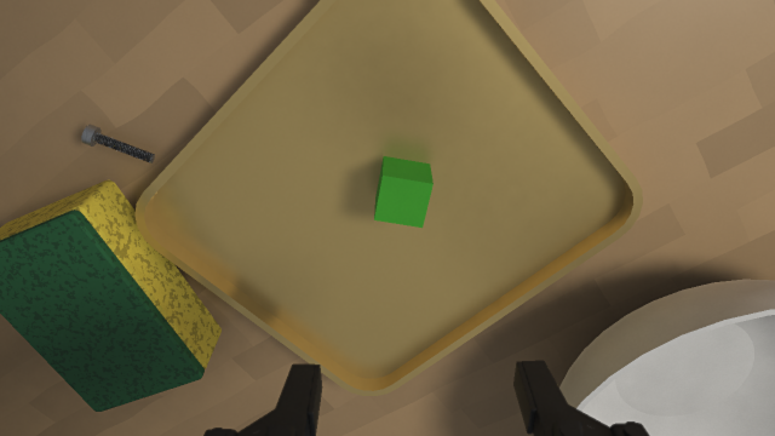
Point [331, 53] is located 6in from the end effector's fingertips.
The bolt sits 10in from the camera.
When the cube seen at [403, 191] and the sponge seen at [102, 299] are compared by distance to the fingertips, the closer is the cube.
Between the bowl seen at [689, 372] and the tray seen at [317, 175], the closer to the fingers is the tray.
